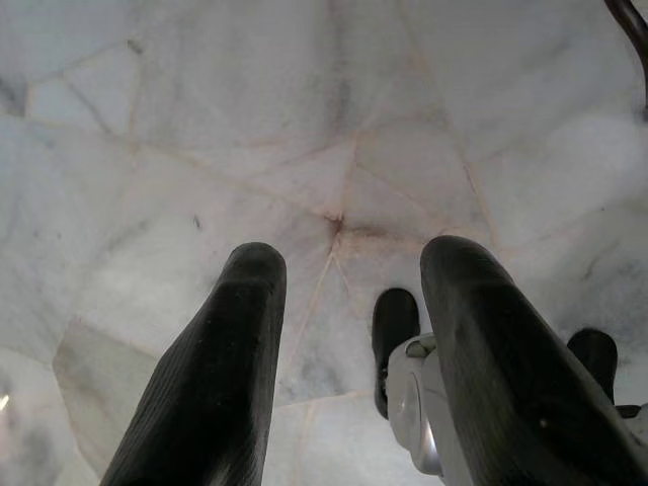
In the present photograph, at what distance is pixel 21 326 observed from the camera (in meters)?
0.697

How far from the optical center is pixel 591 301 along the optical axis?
61.8 centimetres

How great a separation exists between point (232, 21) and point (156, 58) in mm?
143

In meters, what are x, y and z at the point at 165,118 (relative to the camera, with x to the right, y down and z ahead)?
(-0.274, -0.208, 0.683)

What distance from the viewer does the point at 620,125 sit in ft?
2.050

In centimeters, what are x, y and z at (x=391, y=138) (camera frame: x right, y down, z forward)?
(9.7, -16.5, 64.8)

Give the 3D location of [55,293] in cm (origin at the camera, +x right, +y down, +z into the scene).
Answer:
(-46.8, 8.5, 69.4)

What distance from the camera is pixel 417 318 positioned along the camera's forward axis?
2.033 feet

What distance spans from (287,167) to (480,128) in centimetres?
30.9

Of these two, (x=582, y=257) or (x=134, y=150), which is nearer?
(x=582, y=257)

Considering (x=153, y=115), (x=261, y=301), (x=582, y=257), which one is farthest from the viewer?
(x=153, y=115)

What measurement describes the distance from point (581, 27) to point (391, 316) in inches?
21.05

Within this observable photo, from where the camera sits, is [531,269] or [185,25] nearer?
[531,269]

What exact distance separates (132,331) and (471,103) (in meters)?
0.659

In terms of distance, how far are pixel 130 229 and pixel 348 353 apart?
1.359 feet

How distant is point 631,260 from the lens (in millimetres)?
616

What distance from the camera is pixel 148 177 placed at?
26.87 inches

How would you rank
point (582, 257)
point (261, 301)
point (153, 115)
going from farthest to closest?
1. point (153, 115)
2. point (582, 257)
3. point (261, 301)

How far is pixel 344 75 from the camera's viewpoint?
65.8cm

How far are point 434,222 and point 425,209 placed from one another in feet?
0.081

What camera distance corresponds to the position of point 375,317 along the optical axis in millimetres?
633

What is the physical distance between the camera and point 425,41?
0.651 meters

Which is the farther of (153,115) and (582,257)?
(153,115)
